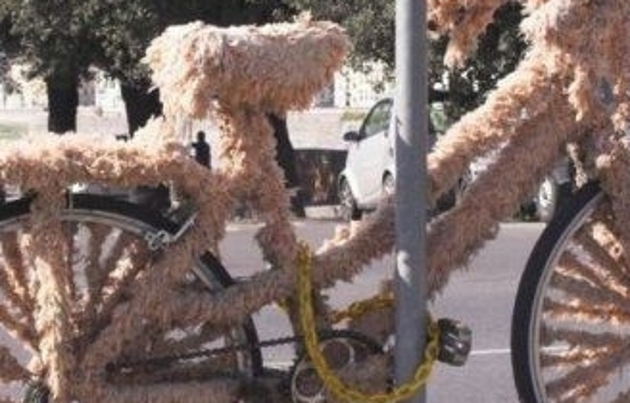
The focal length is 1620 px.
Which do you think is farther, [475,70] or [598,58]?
[475,70]

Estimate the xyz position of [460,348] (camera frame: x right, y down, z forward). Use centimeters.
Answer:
(38, 38, 421)

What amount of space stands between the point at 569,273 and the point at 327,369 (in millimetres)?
780

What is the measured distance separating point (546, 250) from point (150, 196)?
1066 mm

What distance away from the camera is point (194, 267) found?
13.3 feet

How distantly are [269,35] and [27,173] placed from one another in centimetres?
69

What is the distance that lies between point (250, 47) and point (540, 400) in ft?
3.99

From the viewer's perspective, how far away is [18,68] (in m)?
32.3

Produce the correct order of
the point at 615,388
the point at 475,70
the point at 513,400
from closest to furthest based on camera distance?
the point at 615,388 < the point at 513,400 < the point at 475,70

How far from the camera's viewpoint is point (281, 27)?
13.6 feet

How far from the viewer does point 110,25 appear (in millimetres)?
24961

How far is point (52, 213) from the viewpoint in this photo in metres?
3.94

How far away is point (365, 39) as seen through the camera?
72.6 ft

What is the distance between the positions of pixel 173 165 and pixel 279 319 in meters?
0.79

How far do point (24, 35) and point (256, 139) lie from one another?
23.1 m

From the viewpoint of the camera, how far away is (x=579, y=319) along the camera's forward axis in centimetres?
446

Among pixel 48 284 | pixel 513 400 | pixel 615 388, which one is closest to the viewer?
pixel 48 284

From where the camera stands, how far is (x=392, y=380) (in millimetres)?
4154

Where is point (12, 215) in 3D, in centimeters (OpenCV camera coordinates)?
(-74, 4, 397)

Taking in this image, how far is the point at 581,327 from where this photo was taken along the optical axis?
449 cm

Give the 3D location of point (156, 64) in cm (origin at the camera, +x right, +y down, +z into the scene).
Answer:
(-40, -35, 413)

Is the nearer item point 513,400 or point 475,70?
point 513,400

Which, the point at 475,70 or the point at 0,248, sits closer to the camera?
the point at 0,248
